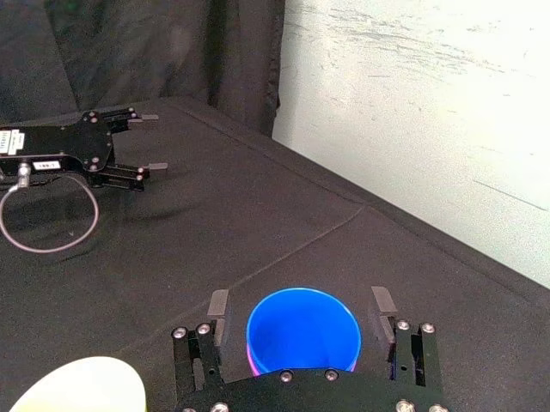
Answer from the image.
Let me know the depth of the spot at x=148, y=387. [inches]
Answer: The depth is 9.9 in.
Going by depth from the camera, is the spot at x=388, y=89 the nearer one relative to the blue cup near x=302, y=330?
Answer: no
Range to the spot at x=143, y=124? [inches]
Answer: Estimated at 15.2 in.
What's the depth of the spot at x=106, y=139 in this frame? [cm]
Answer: Depth: 34.4 cm.
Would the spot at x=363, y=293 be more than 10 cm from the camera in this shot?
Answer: yes
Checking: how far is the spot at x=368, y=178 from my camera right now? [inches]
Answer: Roughly 32.7 in.
